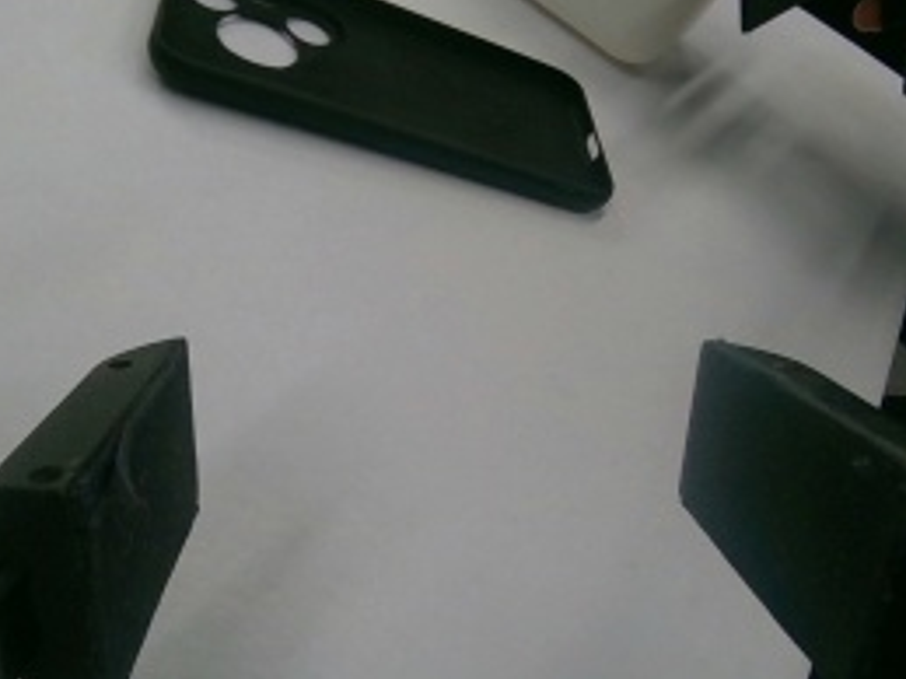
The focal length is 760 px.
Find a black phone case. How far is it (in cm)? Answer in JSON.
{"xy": [407, 89], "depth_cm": 27.7}
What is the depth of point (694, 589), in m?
0.20
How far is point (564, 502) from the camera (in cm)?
19.9
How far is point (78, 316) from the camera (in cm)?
17.9
